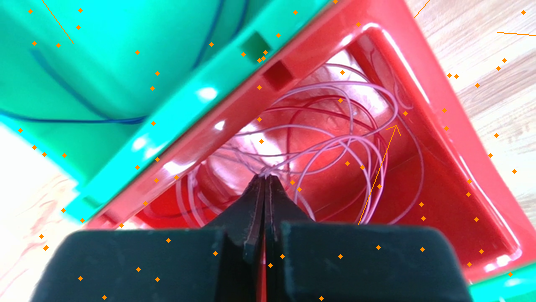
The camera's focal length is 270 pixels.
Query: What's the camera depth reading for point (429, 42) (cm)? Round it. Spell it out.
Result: fourteen centimetres
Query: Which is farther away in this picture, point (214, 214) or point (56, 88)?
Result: point (214, 214)
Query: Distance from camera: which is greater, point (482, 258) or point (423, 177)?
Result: point (423, 177)
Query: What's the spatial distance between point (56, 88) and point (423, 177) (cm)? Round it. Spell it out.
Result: twenty-two centimetres
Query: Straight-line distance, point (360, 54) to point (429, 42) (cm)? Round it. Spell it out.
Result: four centimetres
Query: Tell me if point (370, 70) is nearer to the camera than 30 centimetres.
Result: yes
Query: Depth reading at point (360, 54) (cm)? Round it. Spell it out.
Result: fourteen centimetres
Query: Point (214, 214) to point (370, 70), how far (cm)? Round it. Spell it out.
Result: fourteen centimetres
